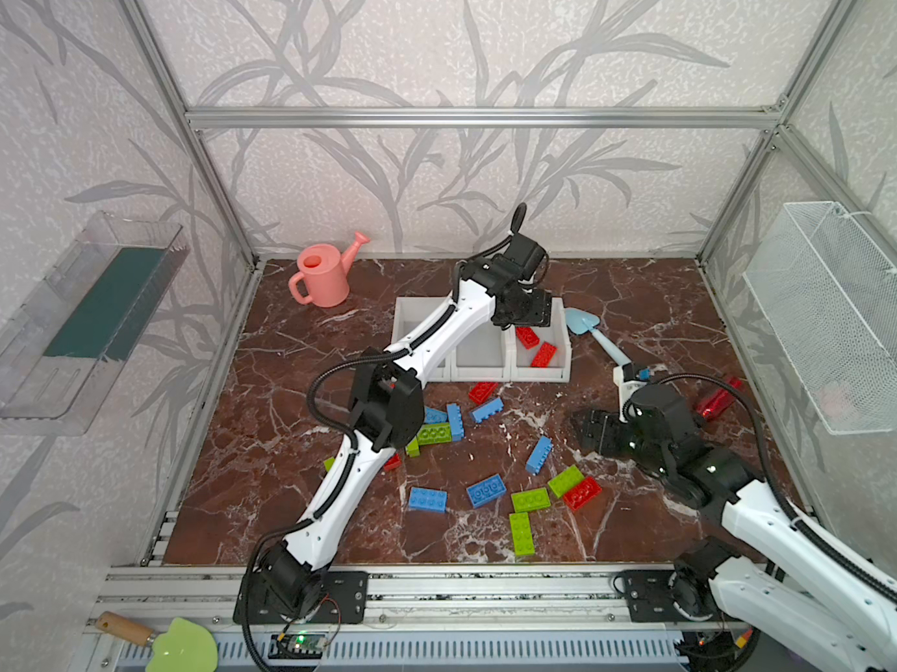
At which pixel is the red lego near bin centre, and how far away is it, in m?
(481, 393), 0.960 m
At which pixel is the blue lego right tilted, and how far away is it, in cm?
(543, 447), 87.9 cm
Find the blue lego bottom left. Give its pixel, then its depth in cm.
(420, 498), 83.5 cm
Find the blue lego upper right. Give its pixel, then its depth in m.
(496, 406), 0.938 m
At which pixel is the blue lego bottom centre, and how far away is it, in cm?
(481, 493), 83.7 cm
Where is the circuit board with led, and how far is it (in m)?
(282, 647), 0.724 m
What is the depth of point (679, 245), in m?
1.253
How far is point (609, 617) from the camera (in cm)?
73.5
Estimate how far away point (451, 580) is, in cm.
78.0
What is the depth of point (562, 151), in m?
1.052
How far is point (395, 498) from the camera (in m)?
0.852
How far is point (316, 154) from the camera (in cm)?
104.8
